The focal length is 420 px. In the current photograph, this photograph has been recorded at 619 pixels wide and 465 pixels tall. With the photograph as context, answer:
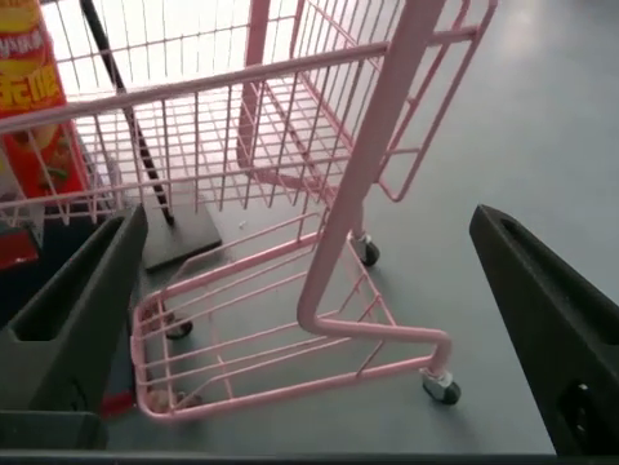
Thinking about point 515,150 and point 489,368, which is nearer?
point 489,368

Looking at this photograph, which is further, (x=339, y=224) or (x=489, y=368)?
(x=489, y=368)

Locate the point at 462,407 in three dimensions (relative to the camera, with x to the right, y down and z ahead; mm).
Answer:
(302, 350, 873)

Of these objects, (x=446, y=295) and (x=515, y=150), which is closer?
(x=446, y=295)

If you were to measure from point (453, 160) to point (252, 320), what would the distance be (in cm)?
83.1

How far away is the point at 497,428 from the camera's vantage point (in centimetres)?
84.7

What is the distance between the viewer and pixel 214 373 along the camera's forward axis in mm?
873

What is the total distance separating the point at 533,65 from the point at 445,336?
61.13 inches

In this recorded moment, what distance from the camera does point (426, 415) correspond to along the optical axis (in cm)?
86.1

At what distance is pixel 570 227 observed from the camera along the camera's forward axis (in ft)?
4.007

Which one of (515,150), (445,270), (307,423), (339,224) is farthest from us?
(515,150)

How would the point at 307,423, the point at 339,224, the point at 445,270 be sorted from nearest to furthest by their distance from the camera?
the point at 339,224 < the point at 307,423 < the point at 445,270

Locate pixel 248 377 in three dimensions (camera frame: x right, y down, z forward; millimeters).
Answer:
(-130, 302, 874)

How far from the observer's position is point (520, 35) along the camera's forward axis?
6.605ft

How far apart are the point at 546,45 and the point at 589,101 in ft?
1.516

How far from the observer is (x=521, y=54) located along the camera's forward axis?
1.878m

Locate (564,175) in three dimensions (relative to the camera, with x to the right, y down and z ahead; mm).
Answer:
(771, -175, 1359)

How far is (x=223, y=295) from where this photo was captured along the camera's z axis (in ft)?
3.361

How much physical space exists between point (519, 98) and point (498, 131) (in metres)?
0.244

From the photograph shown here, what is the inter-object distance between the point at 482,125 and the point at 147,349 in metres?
1.284

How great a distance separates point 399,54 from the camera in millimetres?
312

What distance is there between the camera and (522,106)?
1596mm

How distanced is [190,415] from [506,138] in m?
1.293
